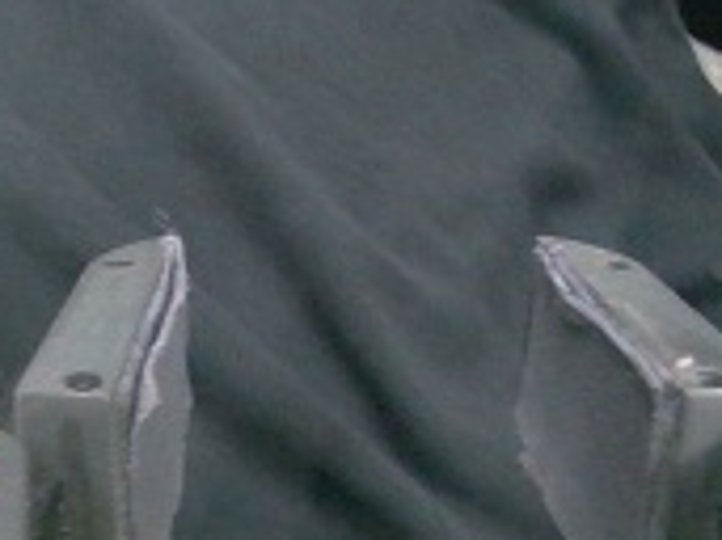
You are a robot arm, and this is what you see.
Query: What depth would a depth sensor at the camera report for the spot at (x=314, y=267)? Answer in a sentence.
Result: The range from the camera to the spot at (x=314, y=267) is 19.2 cm.
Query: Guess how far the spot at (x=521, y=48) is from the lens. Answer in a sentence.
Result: From the viewpoint of this photo, the spot at (x=521, y=48) is 25.9 cm away.
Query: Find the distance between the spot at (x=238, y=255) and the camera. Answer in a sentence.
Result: The estimated depth of the spot at (x=238, y=255) from the camera is 19.0 cm.
